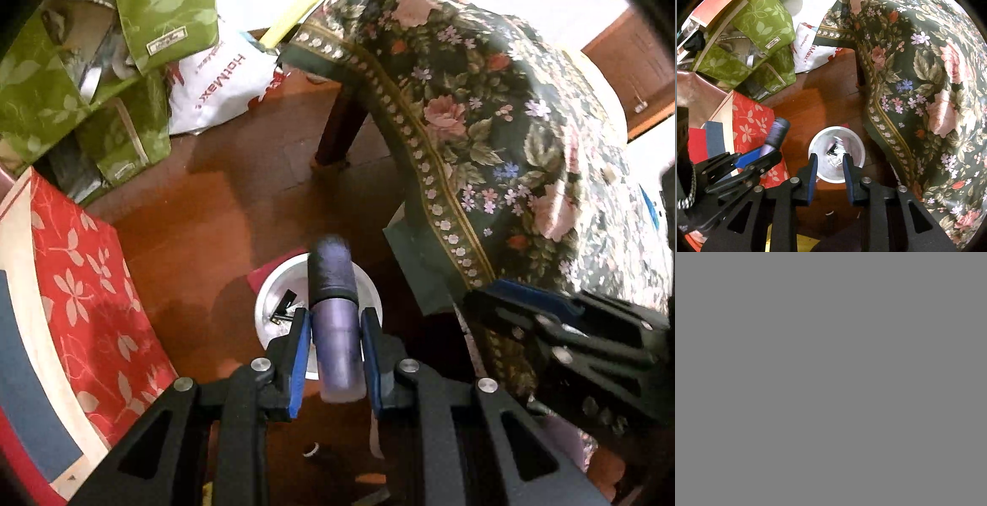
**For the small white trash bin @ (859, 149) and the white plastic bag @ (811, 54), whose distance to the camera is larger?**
The white plastic bag

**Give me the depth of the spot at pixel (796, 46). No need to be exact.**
560 mm

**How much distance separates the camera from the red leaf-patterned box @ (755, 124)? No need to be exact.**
487 mm

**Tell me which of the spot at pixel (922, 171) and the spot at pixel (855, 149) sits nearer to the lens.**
The spot at pixel (922, 171)

